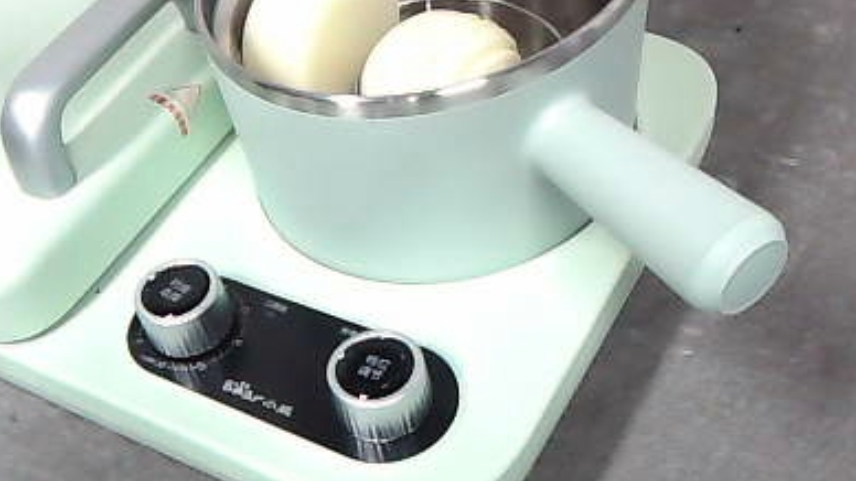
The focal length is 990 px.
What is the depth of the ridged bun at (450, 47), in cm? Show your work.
Real span ~ 5.2 cm
Edges: (367, 57), (514, 41)
Span in the image = sqrt((514 - 367)**2 + (57 - 41)**2) = 148 px
Distance from the camera = focal length * real span / span in the image = 990 * 5.2 / 148 = 34.8 cm
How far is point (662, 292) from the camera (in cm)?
41.5
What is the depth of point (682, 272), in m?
0.275
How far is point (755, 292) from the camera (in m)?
0.283
